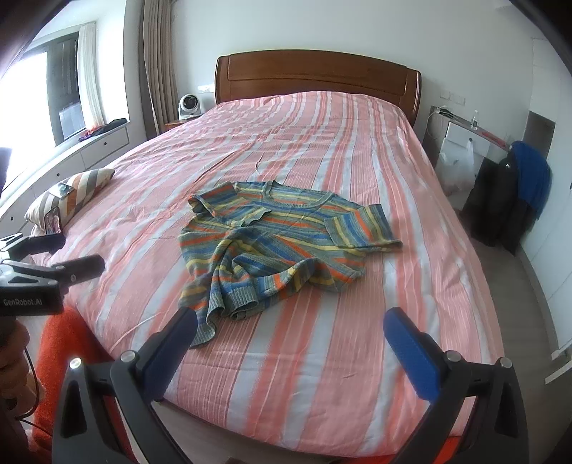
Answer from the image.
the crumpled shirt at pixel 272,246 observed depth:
0.399m.
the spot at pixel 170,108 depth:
1.918m.
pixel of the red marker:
Can't see any red marker.
